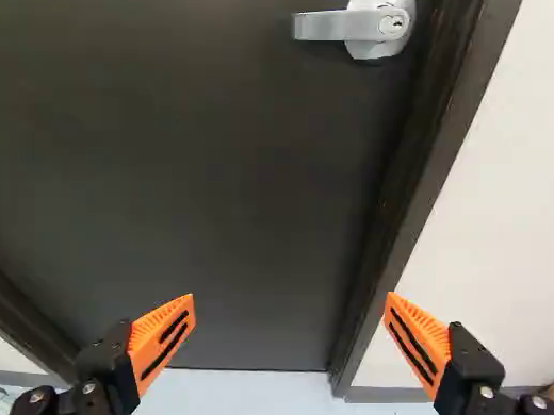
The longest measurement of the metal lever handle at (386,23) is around 0.13 metres.
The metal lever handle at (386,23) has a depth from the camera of 0.26 metres.
